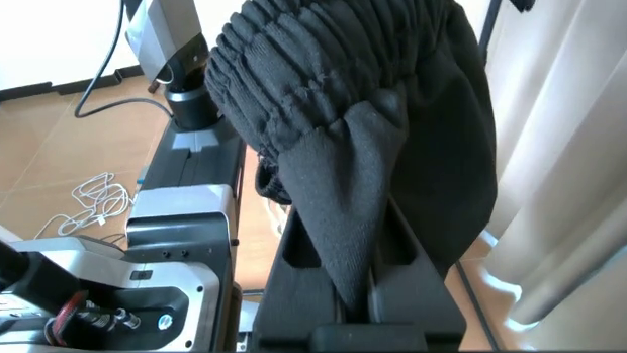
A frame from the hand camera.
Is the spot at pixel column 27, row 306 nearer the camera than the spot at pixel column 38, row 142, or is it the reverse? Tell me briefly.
The spot at pixel column 27, row 306 is closer to the camera.
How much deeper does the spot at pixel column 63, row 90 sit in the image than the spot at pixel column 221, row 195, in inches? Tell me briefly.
The gap is 88.6 in.
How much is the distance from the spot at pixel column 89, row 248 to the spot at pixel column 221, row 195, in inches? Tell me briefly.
approx 6.9 in
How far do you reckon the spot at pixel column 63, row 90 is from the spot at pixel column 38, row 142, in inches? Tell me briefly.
Best guess: 25.8 in.
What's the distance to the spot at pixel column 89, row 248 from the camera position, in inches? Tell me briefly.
About 15.8 in.
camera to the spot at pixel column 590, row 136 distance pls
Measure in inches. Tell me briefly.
About 26.8 in.
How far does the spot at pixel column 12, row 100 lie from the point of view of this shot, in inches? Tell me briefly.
Depth: 110.5 in.
